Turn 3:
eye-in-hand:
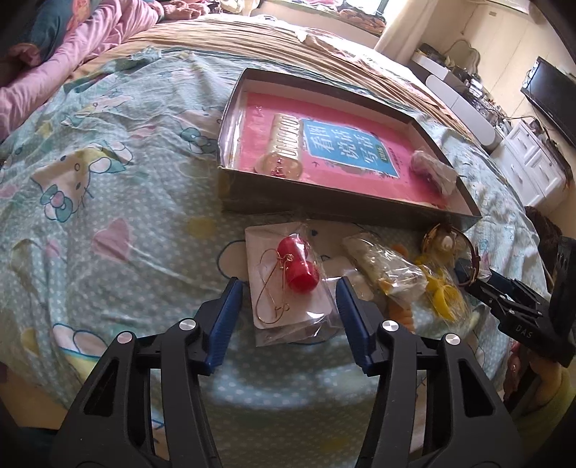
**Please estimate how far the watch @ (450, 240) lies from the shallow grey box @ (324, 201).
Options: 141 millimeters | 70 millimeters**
141 millimeters

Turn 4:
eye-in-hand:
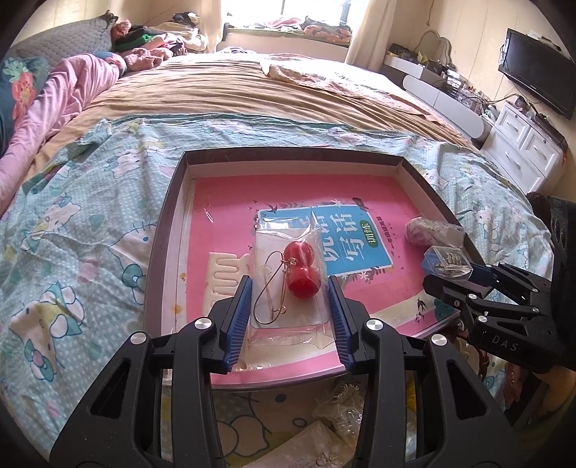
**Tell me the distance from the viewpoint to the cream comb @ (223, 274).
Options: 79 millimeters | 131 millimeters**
131 millimeters

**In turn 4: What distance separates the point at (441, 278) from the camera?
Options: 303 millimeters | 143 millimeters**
143 millimeters

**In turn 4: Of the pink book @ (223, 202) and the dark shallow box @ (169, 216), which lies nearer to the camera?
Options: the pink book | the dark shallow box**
the dark shallow box

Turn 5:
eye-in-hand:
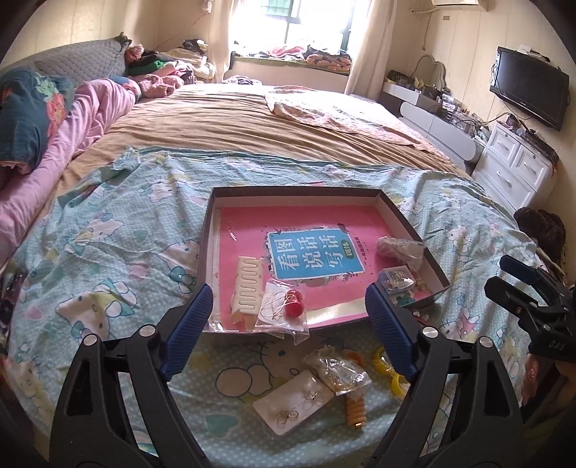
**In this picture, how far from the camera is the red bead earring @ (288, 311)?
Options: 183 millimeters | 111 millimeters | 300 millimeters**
183 millimeters

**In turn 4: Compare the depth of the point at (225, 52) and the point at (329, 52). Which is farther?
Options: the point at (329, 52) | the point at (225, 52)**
the point at (329, 52)

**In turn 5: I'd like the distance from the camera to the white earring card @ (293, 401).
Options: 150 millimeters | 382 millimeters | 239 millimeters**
150 millimeters

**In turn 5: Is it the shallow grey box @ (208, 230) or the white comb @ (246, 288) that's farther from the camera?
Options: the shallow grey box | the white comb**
the shallow grey box

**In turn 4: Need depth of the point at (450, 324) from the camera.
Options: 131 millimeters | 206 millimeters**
131 millimeters

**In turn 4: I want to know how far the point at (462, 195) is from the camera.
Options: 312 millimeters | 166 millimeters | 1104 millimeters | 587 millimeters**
312 millimeters

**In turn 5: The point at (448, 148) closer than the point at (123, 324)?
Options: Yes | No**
No

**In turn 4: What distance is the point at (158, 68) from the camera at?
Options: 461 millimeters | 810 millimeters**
810 millimeters

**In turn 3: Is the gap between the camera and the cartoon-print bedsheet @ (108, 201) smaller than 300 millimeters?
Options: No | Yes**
Yes

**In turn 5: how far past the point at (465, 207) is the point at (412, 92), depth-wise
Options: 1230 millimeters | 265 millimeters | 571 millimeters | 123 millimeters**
1230 millimeters

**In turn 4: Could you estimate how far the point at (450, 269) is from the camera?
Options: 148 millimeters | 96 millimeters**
148 millimeters

